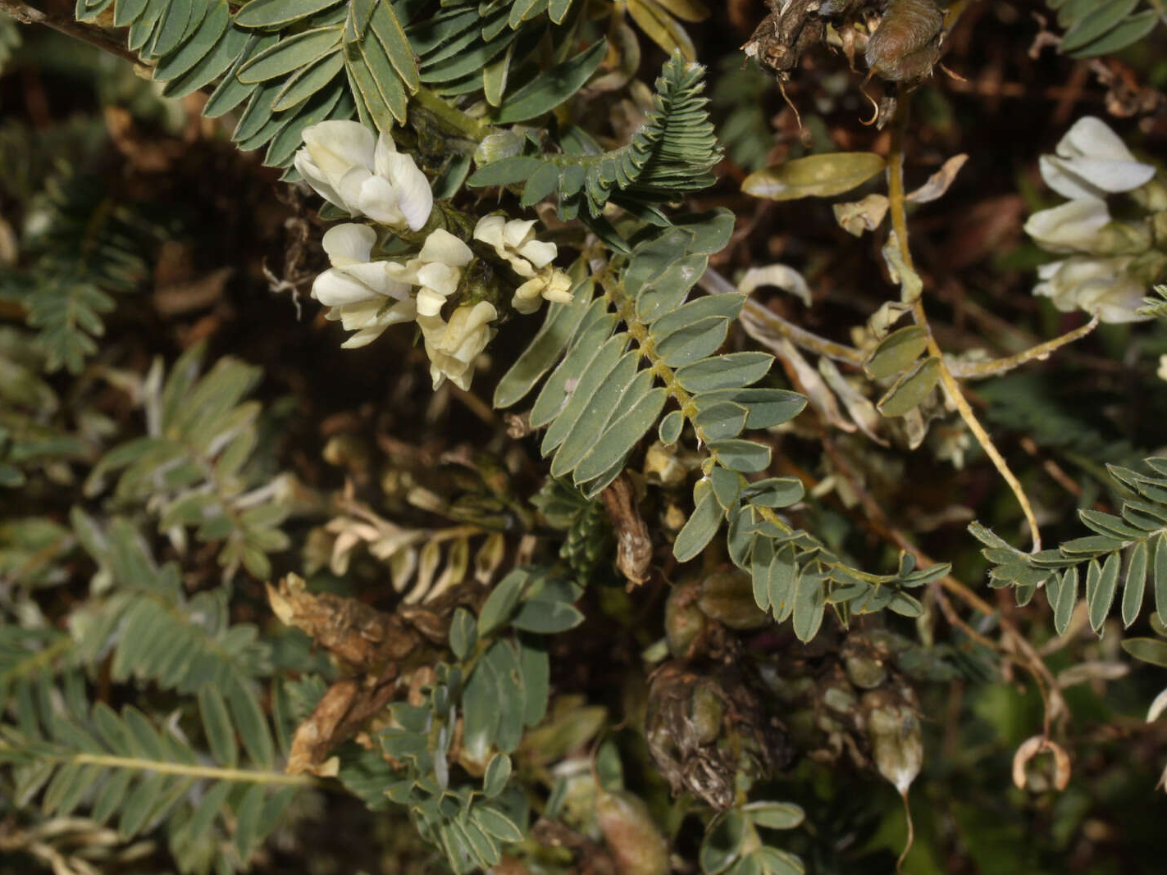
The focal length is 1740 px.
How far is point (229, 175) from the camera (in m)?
0.282
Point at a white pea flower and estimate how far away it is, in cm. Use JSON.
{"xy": [364, 174], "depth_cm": 18.3}
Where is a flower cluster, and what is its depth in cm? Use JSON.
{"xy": [421, 273], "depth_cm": 18.1}
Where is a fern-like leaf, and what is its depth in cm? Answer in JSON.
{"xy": [705, 400], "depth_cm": 18.4}
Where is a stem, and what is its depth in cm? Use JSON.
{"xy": [925, 325], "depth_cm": 20.6}
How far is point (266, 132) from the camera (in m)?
0.191
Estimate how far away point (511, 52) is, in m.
0.196
